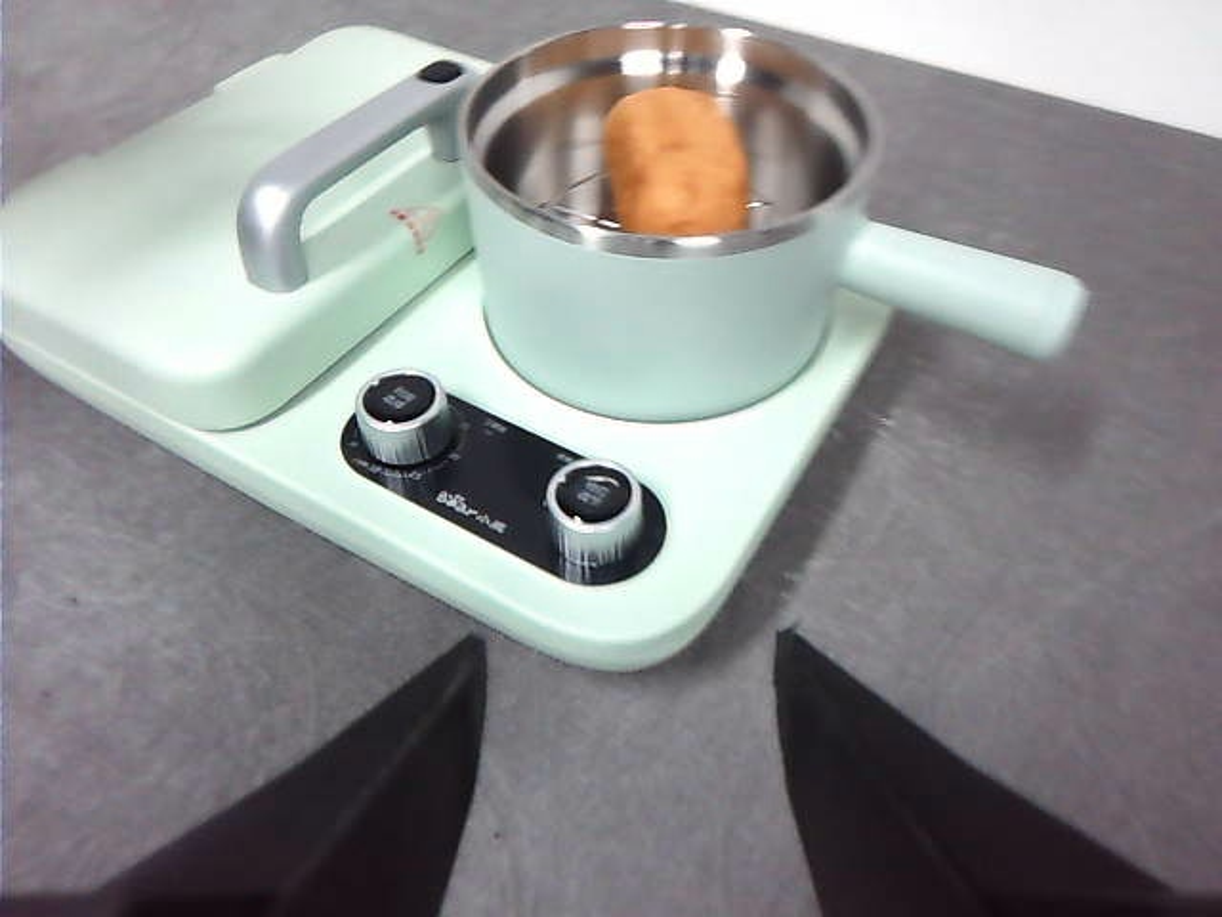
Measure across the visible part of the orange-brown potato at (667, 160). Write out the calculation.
Physical size ≈ 5.5 cm
Opposite edges: (606, 160), (747, 160)
Size in the image = 747 - 606 = 141 px
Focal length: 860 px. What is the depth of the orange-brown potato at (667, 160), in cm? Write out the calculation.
Distance from the camera = focal length × physical size / size in the image = 860 × 5.5 / 141 = 33.5 cm
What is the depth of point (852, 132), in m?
0.33
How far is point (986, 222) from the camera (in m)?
0.53
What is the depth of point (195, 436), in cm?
33.5
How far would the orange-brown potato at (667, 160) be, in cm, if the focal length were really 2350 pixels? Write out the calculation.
Distance from the camera = focal length × physical size / size in the image = 2350 × 5.5 / 141 = 91.7 cm
